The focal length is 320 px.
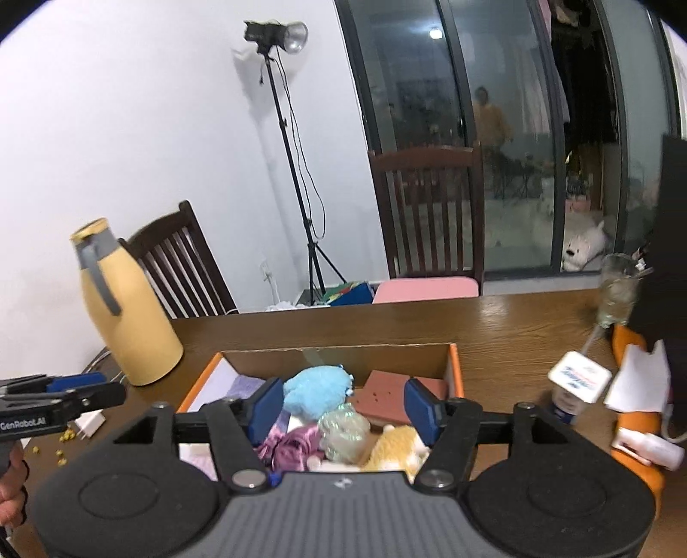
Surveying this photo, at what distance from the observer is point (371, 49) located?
4.440 feet

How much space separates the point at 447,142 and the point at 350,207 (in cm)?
70.4

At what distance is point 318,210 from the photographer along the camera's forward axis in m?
1.794

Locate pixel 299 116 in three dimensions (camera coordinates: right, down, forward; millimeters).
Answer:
(-250, -1066, 1514)

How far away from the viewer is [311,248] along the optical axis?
1785 mm

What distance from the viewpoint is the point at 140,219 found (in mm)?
842

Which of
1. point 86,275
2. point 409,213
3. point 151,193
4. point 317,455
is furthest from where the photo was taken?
point 409,213

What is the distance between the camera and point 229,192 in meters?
1.363

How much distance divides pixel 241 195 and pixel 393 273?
2.809 ft

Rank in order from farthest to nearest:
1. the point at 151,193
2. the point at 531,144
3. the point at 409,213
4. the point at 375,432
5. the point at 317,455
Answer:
the point at 531,144 > the point at 409,213 > the point at 151,193 > the point at 375,432 > the point at 317,455

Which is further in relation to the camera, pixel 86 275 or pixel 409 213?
pixel 409 213

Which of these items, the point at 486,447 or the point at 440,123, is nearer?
the point at 486,447

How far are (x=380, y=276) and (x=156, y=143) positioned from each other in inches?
59.26

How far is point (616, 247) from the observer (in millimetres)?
1657

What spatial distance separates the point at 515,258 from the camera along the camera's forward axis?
6.354ft

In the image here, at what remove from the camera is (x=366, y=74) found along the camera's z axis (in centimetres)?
142.7

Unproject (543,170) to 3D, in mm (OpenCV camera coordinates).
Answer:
(1234, -863, 1561)

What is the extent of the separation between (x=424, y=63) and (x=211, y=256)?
1.537 m

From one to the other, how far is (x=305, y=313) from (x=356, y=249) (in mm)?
1371

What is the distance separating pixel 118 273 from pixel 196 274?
664mm

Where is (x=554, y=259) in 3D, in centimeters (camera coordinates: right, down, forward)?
(139.8, -33.5, 177.4)

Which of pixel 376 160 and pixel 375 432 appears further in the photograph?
pixel 376 160

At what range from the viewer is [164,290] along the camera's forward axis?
905mm
